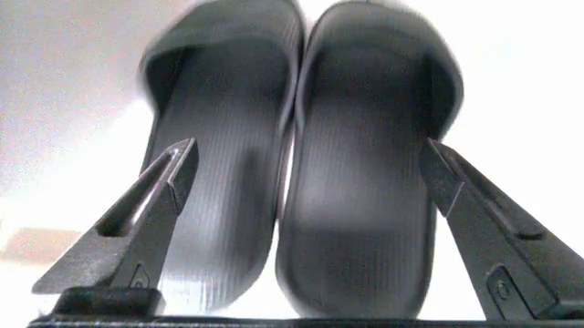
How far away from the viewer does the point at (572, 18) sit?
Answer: roughly 8.6 in
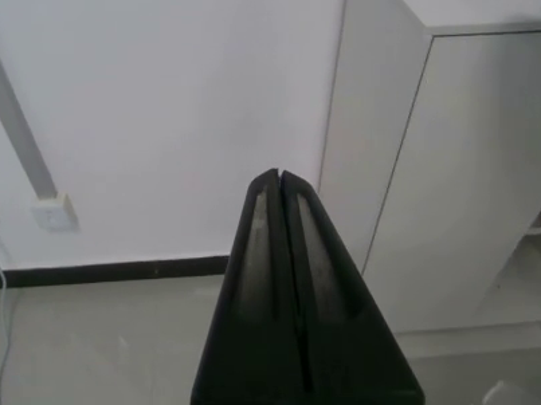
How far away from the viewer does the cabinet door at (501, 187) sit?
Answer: roughly 24.1 in
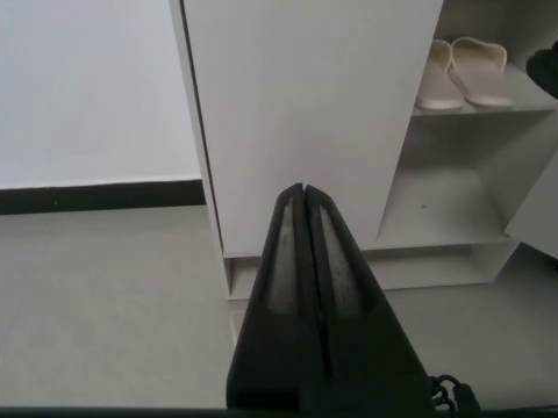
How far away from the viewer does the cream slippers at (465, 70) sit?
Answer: roughly 22.6 in
